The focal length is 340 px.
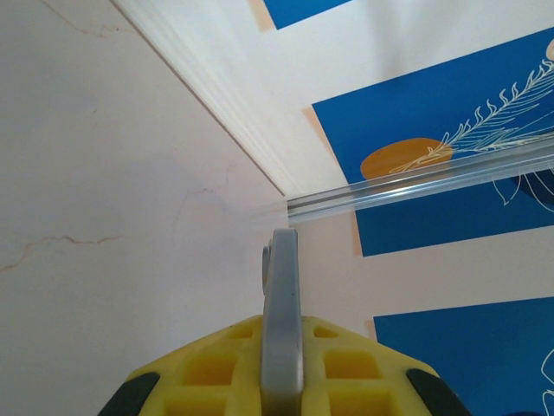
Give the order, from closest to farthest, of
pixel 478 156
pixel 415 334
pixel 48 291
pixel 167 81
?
pixel 48 291 < pixel 167 81 < pixel 415 334 < pixel 478 156

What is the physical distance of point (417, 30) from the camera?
0.37m

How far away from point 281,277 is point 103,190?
219 mm

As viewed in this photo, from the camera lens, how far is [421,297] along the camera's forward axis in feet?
1.93

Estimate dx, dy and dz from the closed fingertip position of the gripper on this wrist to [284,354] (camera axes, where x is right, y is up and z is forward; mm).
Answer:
(0, 7, -29)

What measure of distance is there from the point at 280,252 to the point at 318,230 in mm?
610

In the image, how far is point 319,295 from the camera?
64.6 centimetres

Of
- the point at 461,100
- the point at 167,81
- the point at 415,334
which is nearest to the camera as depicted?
the point at 167,81

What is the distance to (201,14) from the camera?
1.095 feet

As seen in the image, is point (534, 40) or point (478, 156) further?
point (478, 156)

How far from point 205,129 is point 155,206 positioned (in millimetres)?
160

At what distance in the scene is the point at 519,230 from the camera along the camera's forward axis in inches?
22.58

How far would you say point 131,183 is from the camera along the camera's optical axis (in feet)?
0.94

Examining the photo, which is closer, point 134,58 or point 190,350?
point 190,350

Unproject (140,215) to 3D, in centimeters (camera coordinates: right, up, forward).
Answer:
(-11.7, -0.7, 29.0)

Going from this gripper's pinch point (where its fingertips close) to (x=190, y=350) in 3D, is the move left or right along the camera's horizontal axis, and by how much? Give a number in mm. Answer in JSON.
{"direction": "left", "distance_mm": 20}

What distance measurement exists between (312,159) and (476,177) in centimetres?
30.7

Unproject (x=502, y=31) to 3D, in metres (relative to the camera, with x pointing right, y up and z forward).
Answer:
(0.251, 0.196, 0.376)

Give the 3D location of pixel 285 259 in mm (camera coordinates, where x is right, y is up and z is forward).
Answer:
(2, -14, 94)

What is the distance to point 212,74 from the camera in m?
0.40

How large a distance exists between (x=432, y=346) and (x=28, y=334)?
1.836ft

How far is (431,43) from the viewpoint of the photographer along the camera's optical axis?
38.4 centimetres

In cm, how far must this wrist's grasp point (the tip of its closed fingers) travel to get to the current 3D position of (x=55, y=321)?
17.6

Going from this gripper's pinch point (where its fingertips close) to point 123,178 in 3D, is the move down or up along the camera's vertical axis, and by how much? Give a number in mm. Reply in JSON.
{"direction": "up", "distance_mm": 59}

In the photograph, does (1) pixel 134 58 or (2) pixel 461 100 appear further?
(2) pixel 461 100

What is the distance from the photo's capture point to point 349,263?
653 mm
